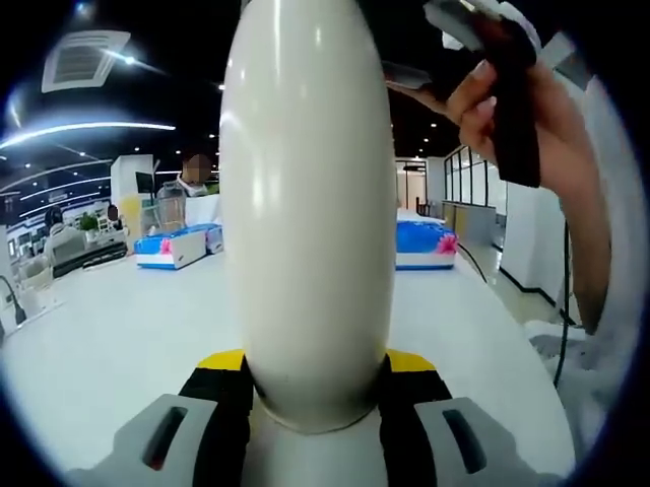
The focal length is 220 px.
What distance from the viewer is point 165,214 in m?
0.518

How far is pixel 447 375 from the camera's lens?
0.100 metres

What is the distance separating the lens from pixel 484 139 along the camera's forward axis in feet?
0.310

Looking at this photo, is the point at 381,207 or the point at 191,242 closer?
the point at 381,207

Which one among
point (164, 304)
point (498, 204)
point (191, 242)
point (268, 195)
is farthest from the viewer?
point (498, 204)

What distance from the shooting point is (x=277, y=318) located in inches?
2.48

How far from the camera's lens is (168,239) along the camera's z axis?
0.288 m

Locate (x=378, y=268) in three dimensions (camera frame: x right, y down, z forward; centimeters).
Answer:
(1.7, 0.5, 6.5)

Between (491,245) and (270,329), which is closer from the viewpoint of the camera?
(270,329)

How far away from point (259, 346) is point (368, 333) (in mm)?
39

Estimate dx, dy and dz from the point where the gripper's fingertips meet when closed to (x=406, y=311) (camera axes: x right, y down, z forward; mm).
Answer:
(78, 5, 57)

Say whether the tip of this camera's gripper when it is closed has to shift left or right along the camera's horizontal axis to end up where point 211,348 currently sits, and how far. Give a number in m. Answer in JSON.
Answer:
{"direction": "left", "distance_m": 0.082}

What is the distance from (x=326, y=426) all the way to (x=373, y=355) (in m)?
0.044

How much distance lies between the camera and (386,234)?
0.066 meters

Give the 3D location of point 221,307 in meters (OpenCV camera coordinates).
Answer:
(-0.104, 0.058, 0.196)

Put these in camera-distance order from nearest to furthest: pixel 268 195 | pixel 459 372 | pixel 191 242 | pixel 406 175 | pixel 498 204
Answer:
pixel 268 195
pixel 459 372
pixel 191 242
pixel 498 204
pixel 406 175

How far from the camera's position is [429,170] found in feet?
15.915

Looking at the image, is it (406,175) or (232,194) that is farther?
(406,175)

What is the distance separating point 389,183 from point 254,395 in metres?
0.124

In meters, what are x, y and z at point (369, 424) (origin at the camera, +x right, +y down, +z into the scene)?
(0.022, 0.083, 0.076)

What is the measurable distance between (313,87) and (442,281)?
252mm

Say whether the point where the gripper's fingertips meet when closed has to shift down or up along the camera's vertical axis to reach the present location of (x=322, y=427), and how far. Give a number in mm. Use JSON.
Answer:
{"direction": "down", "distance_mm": 30}

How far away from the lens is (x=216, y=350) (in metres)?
0.133

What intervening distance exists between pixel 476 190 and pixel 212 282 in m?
5.294

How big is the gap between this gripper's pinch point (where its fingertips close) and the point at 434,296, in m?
0.141

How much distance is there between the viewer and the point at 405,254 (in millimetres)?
272

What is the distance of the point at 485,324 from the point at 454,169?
20.120 ft
